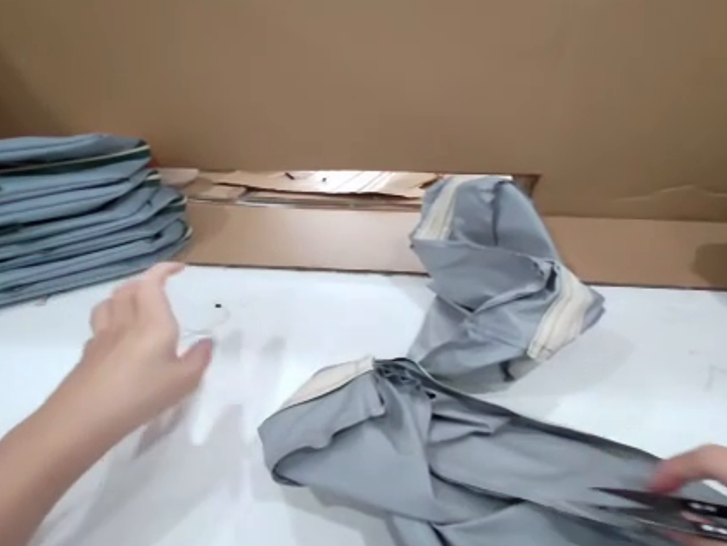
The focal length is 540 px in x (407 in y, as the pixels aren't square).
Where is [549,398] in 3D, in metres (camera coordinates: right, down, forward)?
(0.130, 0.115, 0.386)

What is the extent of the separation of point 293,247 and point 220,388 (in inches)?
9.61

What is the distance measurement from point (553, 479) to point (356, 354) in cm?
19.1

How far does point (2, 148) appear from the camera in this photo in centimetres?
46.5

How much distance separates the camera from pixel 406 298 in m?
0.490

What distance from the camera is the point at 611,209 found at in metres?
0.619

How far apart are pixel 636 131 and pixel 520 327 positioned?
372 mm

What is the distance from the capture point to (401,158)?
635 mm

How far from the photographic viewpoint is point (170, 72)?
63.0 centimetres

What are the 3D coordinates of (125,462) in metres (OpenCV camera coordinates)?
(-0.143, 0.150, 0.334)

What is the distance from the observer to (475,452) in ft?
0.962

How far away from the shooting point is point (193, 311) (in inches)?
19.07

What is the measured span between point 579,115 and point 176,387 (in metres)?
0.516

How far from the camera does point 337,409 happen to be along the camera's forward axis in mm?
301

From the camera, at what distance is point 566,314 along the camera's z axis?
349 millimetres

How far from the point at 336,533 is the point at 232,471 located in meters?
0.076

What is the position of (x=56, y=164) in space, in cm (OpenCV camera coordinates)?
(-29.0, -13.7, 50.1)
